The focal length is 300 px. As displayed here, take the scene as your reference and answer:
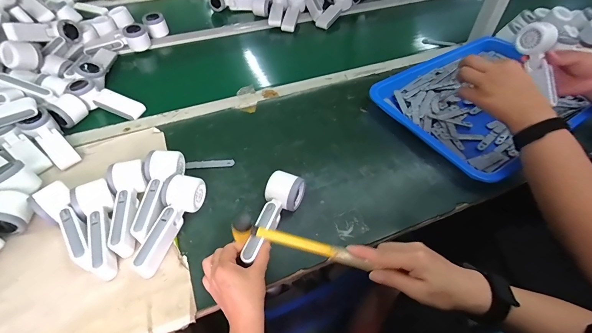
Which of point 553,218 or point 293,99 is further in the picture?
point 293,99

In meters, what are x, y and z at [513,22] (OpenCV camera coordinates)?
(0.638, -0.422, 0.894)

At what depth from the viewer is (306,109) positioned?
0.713 meters

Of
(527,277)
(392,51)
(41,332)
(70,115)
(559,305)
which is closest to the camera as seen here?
(559,305)

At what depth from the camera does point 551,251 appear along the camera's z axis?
52.5cm

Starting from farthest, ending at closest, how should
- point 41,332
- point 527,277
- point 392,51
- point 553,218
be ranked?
point 392,51 > point 527,277 > point 553,218 > point 41,332

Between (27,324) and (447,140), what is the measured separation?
766 millimetres

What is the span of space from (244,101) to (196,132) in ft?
0.443

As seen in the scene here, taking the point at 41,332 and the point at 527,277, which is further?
the point at 527,277

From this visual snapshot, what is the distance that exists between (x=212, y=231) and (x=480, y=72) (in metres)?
0.536

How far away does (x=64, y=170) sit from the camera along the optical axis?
0.578 m

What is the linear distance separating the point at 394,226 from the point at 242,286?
269 millimetres

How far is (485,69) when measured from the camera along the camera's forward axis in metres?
0.528

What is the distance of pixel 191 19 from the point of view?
136.3 centimetres

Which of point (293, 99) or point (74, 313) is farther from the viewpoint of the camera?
point (293, 99)

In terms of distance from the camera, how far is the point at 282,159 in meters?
0.610

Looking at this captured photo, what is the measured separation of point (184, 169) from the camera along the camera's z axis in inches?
22.67

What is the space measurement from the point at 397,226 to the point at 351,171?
0.141m

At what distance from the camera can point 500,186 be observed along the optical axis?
0.542 m

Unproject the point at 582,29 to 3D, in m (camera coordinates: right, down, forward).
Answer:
(0.822, -0.392, 0.875)

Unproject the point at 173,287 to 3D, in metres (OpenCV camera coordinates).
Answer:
(-0.181, 0.179, 0.450)

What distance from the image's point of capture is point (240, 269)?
0.415 m

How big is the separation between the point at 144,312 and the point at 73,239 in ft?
0.507
